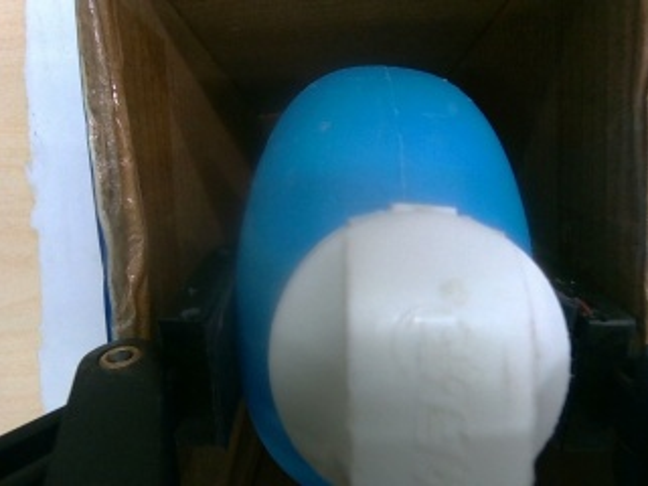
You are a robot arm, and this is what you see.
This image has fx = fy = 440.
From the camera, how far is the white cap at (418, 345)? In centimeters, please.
5.0 cm
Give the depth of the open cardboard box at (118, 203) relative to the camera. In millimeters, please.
77 mm
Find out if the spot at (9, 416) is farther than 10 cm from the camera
yes
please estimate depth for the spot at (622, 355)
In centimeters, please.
6.7 cm
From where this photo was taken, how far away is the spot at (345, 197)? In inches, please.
2.5 in
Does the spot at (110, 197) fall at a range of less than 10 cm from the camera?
yes
